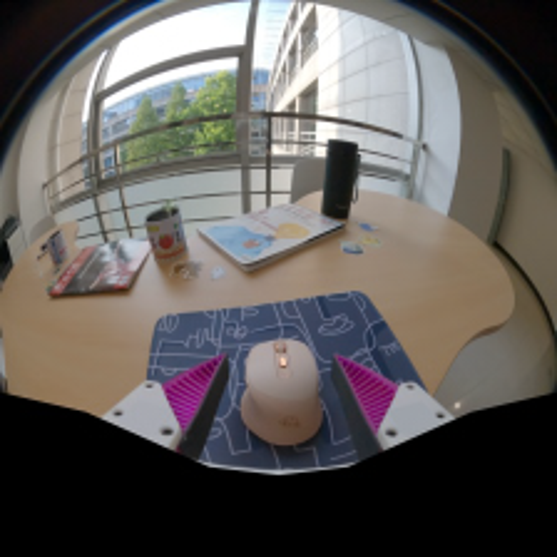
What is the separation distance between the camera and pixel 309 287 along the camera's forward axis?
1.076ft

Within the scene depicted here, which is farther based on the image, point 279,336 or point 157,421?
point 279,336

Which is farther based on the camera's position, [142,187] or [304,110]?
[142,187]

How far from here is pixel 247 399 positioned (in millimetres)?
162

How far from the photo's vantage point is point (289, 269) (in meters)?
0.363

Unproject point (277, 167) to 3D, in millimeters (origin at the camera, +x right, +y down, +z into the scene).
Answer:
(-13, -850, 1535)

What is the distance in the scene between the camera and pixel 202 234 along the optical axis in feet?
1.472

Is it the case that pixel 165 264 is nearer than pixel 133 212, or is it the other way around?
pixel 165 264

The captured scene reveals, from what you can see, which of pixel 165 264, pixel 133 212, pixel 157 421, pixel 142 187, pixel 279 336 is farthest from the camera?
pixel 133 212

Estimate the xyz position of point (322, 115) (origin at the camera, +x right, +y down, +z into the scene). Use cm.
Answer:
(31.9, -120.0, 125.2)

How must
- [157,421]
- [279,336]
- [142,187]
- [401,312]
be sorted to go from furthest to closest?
[142,187], [401,312], [279,336], [157,421]

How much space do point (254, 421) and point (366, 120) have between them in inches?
98.89

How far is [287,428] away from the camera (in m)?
0.140

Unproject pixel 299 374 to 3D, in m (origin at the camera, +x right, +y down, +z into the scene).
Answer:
(0.017, 0.077, 0.161)

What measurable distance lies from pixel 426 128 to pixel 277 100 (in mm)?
1352

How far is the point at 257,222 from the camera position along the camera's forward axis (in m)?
0.491

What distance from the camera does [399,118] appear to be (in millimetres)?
1508

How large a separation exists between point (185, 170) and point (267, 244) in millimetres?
1548

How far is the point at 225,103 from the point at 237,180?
26.90 inches

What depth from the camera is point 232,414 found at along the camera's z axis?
6.78 inches

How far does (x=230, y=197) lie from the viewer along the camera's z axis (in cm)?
168.4

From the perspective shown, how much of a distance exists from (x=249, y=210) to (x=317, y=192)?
3.627ft

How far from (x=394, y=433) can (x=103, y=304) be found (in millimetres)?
406
